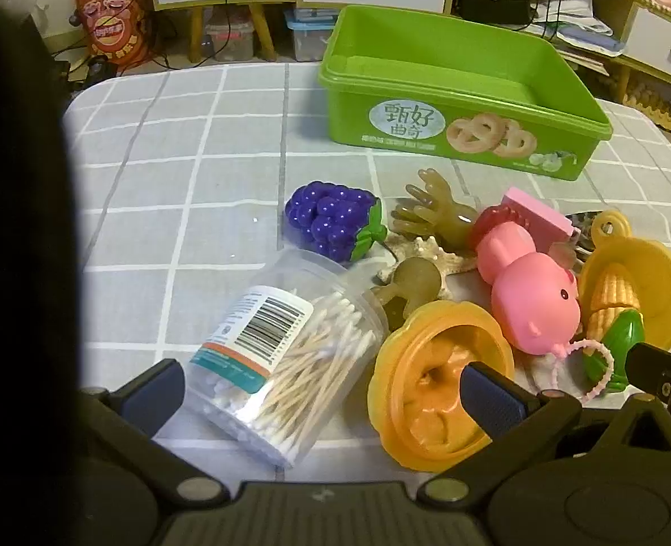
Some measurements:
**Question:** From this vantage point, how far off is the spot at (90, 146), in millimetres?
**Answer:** approx. 340 millimetres

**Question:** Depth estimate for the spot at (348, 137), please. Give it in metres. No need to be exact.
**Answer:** approx. 0.34 metres

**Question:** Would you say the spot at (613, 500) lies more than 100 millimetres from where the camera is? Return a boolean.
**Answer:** false

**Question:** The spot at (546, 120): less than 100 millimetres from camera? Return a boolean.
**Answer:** false

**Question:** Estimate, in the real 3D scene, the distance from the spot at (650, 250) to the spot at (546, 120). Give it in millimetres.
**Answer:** approx. 140 millimetres

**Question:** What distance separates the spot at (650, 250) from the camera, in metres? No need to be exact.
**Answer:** approx. 0.19 metres

